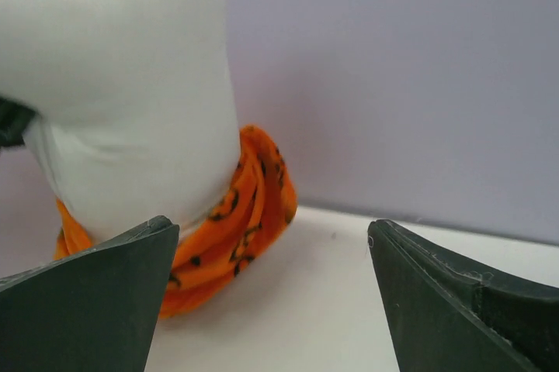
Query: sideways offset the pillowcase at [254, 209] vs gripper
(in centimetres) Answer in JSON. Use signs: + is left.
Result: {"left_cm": 3.7}
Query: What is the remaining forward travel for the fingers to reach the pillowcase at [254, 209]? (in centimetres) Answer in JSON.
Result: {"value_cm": 24.1}
